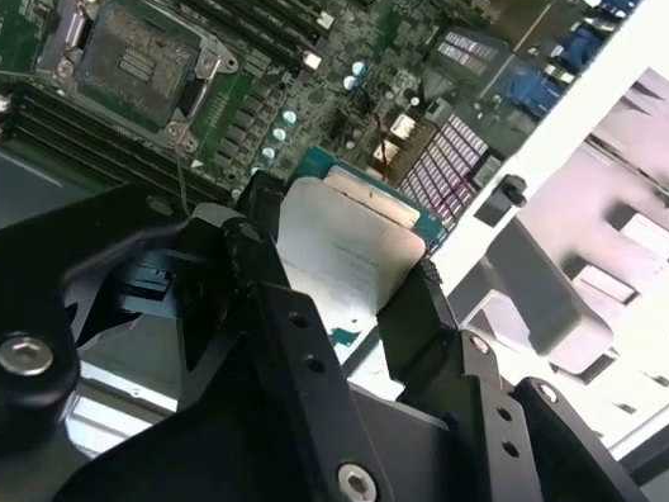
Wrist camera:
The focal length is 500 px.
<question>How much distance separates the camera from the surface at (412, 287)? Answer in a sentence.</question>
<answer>The distance between the camera and the surface at (412, 287) comes out to 5.8 inches.</answer>
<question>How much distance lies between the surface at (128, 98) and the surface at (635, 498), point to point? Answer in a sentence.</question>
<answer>In the real scene, the surface at (128, 98) and the surface at (635, 498) are separated by 12.0 inches, point to point.</answer>
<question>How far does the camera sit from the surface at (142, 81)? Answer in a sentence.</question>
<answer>The camera is separated from the surface at (142, 81) by 11.6 inches.</answer>
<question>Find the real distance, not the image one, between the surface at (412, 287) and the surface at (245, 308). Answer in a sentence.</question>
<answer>The real-world distance between the surface at (412, 287) and the surface at (245, 308) is approximately 2.7 inches.</answer>
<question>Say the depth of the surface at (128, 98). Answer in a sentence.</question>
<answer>The distance from the camera to the surface at (128, 98) is 11.7 inches.</answer>
